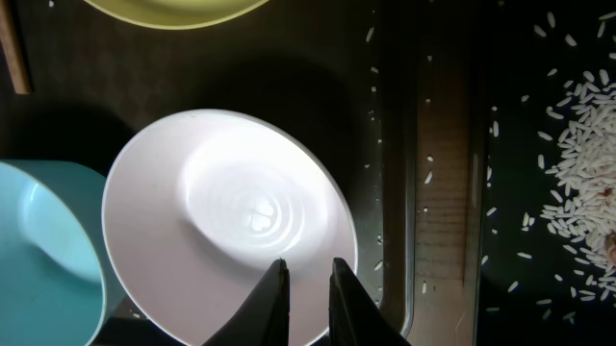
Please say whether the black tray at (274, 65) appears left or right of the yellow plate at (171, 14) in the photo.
Right
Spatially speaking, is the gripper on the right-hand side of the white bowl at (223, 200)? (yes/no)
Yes
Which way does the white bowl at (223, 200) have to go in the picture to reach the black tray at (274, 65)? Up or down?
Up
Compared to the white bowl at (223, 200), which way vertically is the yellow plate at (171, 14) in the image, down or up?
Up
